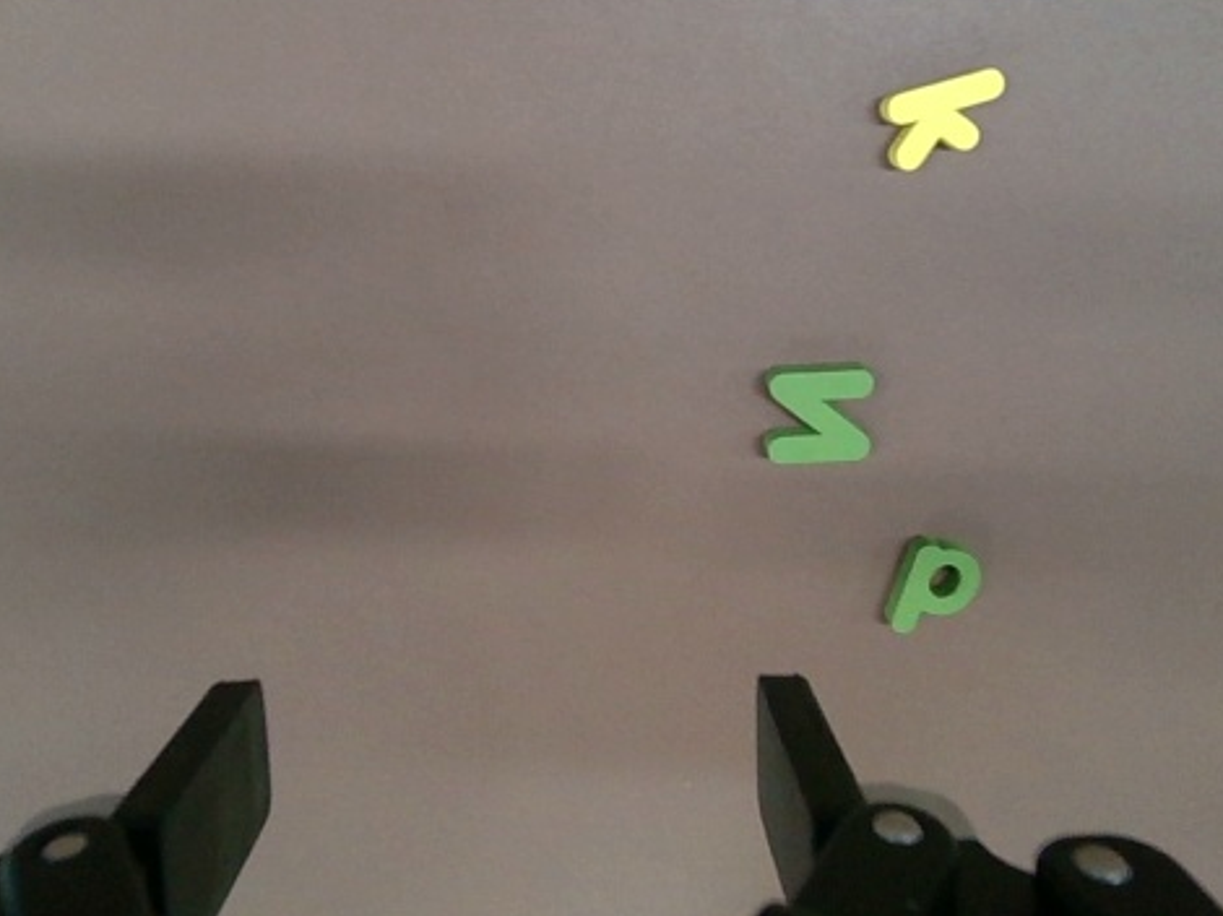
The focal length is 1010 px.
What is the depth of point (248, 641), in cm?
32.6
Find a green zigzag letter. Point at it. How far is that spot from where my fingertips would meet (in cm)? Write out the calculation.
Where the fingertips would meet: at (511, 706), depth ~ 16.4 cm
Green zigzag letter: at (807, 389), depth ~ 30.4 cm
Ahead = object depth - fingertip depth = 30.4 - 16.4 = 14.0 cm
Right of the fingertips ~ 8.0 cm
Down from the fingertips ~ -4.5 cm
Total distance = sqrt(ahead**2 + right**2 + down**2) = sqrt(14.0**2 + 8.0**2 + (-4.5)**2) = 16.7 cm
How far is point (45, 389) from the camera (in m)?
0.30
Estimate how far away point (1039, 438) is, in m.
0.32
